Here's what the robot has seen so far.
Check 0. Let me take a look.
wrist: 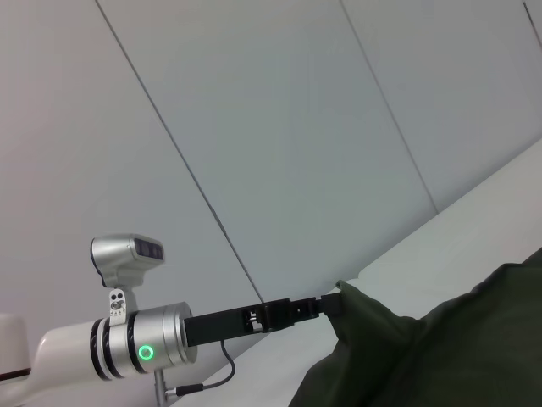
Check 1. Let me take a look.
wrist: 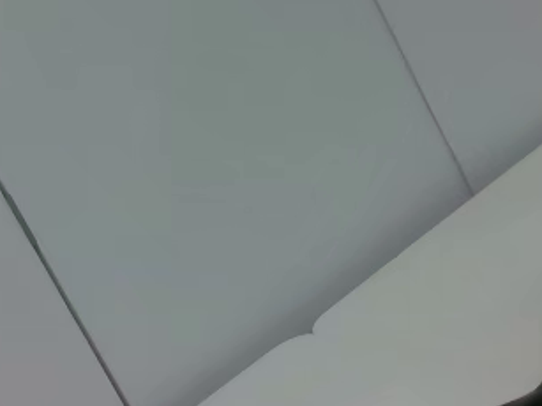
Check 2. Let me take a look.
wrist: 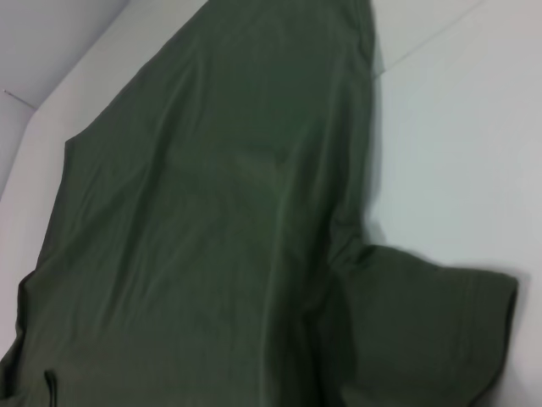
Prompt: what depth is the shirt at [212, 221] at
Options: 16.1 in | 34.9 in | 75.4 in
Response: 16.1 in

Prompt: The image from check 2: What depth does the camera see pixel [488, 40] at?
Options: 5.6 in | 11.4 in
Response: 11.4 in

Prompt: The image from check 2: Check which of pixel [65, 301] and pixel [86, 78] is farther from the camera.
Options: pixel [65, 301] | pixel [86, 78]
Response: pixel [86, 78]

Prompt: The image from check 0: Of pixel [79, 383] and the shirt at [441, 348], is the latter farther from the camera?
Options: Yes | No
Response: Yes

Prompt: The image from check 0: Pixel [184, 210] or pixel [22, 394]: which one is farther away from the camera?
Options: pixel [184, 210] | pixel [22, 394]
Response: pixel [184, 210]

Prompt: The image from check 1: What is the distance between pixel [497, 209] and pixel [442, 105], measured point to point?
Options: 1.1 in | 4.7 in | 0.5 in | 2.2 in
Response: 4.7 in

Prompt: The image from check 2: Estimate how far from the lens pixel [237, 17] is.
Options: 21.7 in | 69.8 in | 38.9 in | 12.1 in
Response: 21.7 in

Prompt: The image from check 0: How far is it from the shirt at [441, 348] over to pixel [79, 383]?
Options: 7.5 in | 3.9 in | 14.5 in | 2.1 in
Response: 14.5 in

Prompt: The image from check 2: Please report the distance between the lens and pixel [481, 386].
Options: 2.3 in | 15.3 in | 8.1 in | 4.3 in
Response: 8.1 in

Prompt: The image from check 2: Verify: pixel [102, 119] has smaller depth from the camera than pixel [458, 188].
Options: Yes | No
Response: No

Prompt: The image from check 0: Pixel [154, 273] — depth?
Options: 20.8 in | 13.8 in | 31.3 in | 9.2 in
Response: 31.3 in

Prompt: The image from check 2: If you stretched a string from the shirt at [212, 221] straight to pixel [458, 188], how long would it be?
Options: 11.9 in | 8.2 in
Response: 8.2 in

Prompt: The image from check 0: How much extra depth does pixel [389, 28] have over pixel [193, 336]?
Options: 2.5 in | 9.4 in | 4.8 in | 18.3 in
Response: 18.3 in

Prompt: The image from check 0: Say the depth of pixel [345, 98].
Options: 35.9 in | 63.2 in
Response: 35.9 in

